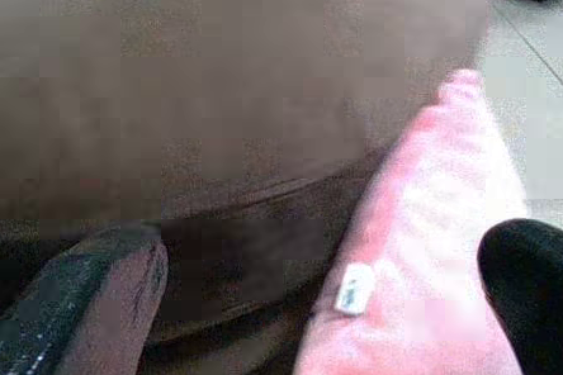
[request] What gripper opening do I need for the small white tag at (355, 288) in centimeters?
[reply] 2.0
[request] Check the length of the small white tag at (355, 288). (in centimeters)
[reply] 3.5
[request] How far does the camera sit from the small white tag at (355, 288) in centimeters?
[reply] 33.4
